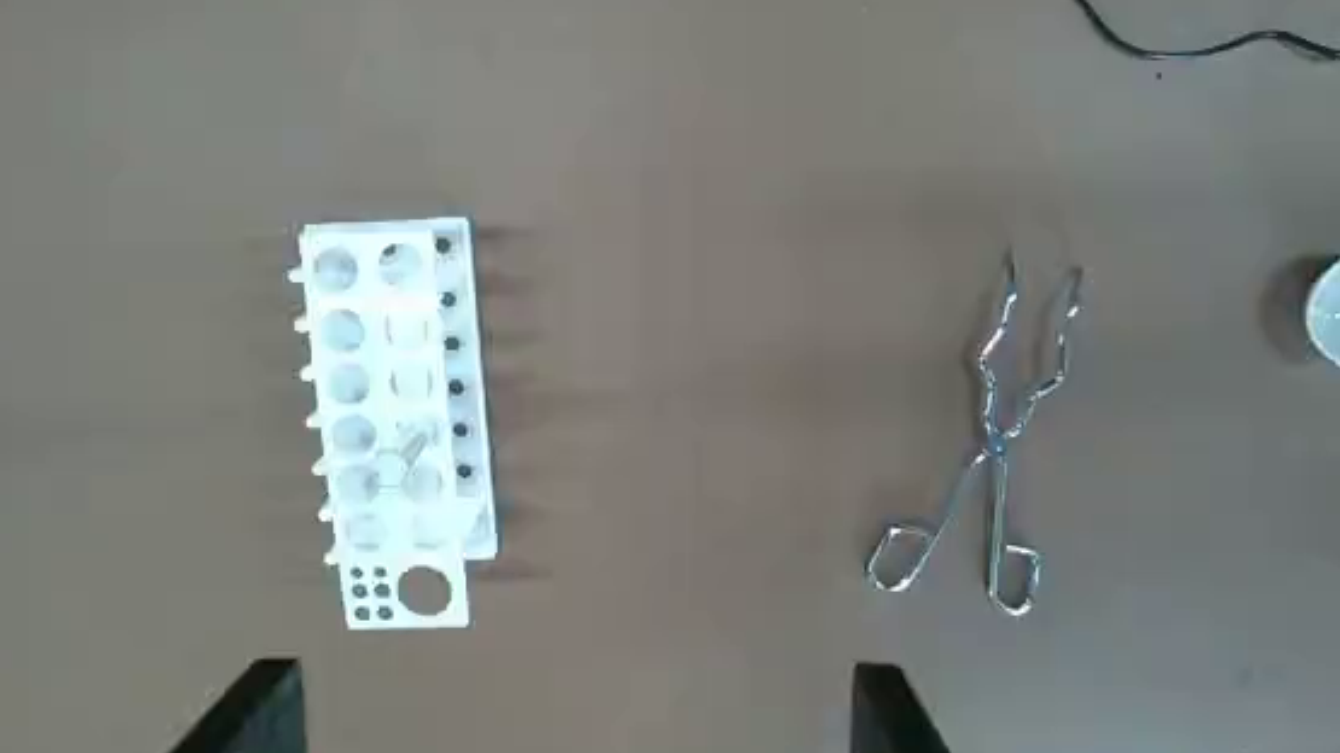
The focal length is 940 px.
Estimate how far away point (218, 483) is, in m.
0.61
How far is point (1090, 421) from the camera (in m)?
0.58
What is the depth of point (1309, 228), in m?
0.55
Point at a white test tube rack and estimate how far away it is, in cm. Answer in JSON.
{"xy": [394, 421], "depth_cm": 50.0}
